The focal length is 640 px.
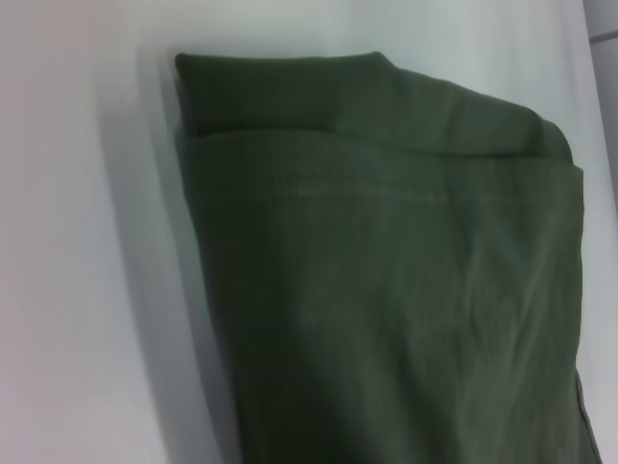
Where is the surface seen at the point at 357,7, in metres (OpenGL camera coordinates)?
(0.024, 0.111, -0.319)

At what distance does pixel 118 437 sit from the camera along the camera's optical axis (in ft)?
0.666

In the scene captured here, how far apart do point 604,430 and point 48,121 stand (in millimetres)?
516

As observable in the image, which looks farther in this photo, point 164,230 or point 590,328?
point 590,328

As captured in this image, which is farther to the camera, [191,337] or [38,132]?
[191,337]

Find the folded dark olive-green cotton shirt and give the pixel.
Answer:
(388, 280)

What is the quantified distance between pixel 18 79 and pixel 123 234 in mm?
57

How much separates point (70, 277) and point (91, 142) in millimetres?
44

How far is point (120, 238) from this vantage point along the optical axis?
0.694 ft

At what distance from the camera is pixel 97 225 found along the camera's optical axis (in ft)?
0.673

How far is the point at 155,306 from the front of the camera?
220mm

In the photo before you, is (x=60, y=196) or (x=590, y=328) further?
(x=590, y=328)

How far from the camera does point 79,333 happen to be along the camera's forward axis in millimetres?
196

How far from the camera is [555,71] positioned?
57.7 cm

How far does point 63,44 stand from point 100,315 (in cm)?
8.6

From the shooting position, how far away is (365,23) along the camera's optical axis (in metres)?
0.322

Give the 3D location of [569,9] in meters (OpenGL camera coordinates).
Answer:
(0.267, 0.228, -0.668)

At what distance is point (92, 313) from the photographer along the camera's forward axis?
201mm
